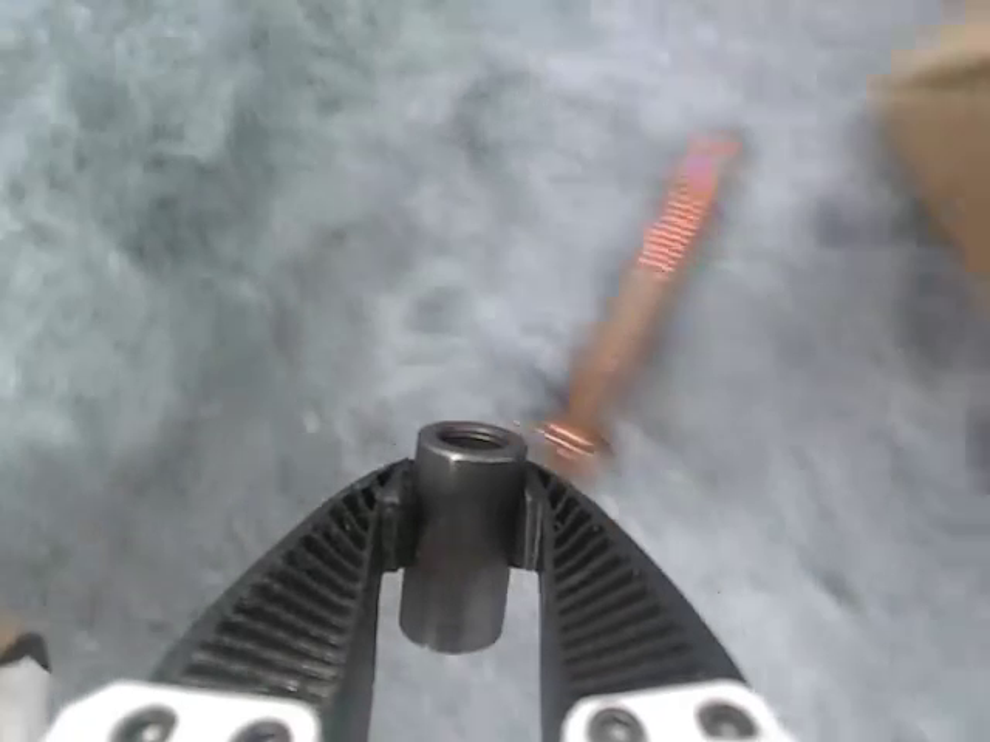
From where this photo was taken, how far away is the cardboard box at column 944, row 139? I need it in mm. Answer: Around 137 mm.
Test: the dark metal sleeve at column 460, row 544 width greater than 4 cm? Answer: No
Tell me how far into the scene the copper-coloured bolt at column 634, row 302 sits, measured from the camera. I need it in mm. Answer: It's 149 mm away.
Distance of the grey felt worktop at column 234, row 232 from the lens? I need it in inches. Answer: Around 5.8 in.
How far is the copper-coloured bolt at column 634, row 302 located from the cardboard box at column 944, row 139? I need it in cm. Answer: I get 6.7 cm.
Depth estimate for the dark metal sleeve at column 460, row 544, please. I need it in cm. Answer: Looks like 11.6 cm.
